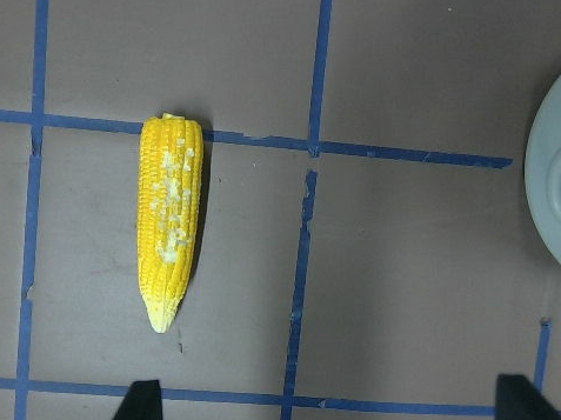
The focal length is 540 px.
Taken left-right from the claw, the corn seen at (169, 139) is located four inches to the left.
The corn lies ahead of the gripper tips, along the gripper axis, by eleven inches.
